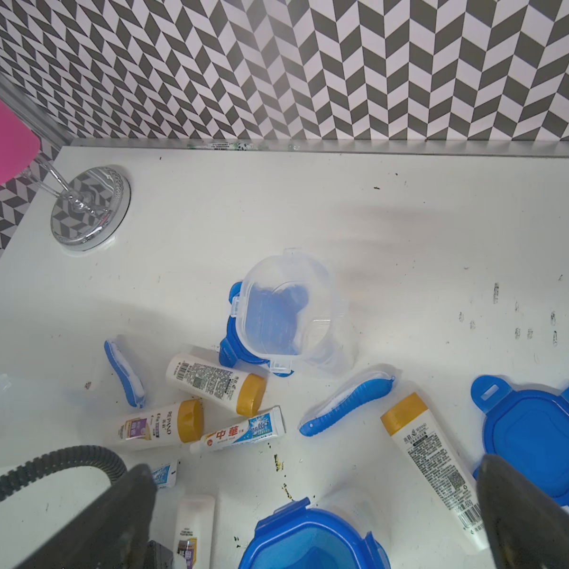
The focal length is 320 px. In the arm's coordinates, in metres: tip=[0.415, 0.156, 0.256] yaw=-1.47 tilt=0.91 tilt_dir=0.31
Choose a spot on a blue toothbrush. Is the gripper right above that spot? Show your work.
Blue toothbrush: at (345, 403)
Going straight down, the gripper lands at: (361, 461)
Error right in the image ≈ -0.010 m
Error up in the image ≈ 0.047 m
Image right, in the arm's axes = (cos(yaw), sin(yaw)) = (cos(-1.47), sin(-1.47)) = (0.101, -0.995)
Image up, in the arm's axes = (-sin(yaw), cos(yaw)) = (0.995, 0.101)
Move = error right · image right + error up · image up = -0.010 · (0.101, -0.995) + 0.047 · (0.995, 0.101) = (0.046, 0.015) m
Goal = tip + move = (0.415, 0.156) + (0.046, 0.015) = (0.461, 0.171) m
Length of the move = √(0.046² + 0.015²) = 0.048 m
Lined up (within 0.02 m)? 0.048 ≥ 0.02, so no
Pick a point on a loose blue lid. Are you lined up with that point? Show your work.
Loose blue lid: at (546, 444)
Going straight down, the gripper lands at: (361, 461)
Error right in the image ≈ 0.155 m
Error up in the image ≈ 0.014 m
Image right, in the arm's axes = (cos(yaw), sin(yaw)) = (cos(-1.47), sin(-1.47)) = (0.101, -0.995)
Image up, in the arm's axes = (-sin(yaw), cos(yaw)) = (0.995, 0.101)
Move = error right · image right + error up · image up = 0.155 · (0.101, -0.995) + 0.014 · (0.995, 0.101) = (0.030, -0.153) m
Goal = tip + move = (0.415, 0.156) + (0.030, -0.153) = (0.445, 0.003) m
Length of the move = √(0.030² + (-0.153)²) = 0.156 m
Lined up (within 0.02 m)? 0.156 ≥ 0.02, so no
